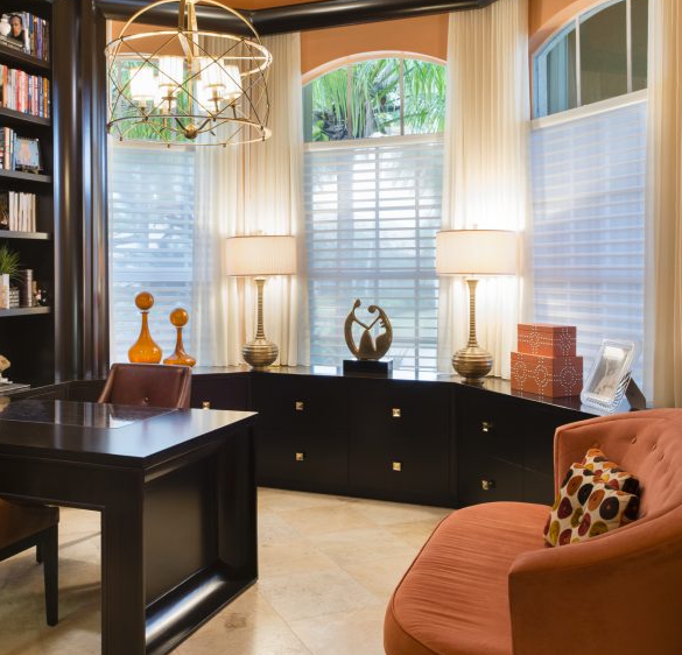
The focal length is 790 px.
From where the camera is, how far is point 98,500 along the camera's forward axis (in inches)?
104

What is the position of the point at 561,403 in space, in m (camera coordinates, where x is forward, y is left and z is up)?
(3.69, -1.02, -0.35)

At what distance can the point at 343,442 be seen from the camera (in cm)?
473

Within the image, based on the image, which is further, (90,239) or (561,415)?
(90,239)

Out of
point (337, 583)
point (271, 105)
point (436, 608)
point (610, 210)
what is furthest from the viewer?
point (271, 105)

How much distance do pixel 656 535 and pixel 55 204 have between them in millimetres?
3851

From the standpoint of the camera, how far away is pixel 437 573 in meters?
2.36

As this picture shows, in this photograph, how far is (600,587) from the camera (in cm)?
165

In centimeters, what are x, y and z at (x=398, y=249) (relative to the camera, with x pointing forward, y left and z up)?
(515, -37, 50)

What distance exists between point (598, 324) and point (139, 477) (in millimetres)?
2632

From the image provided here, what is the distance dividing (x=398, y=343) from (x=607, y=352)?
1747mm

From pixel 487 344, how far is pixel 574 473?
2.22m

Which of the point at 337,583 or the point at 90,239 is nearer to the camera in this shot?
the point at 337,583

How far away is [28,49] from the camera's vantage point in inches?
173

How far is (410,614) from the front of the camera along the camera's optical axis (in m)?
2.05

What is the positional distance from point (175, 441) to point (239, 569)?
2.76 feet

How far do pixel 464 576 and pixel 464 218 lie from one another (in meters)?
2.82

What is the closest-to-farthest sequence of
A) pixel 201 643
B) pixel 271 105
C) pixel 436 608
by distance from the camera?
pixel 436 608 < pixel 201 643 < pixel 271 105

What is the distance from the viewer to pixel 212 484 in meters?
3.34

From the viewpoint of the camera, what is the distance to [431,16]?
16.3 ft

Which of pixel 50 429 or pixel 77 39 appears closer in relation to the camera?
pixel 50 429

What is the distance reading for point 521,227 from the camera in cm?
456

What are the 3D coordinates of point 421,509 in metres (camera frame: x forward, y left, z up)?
(4.49, -0.46, -1.04)
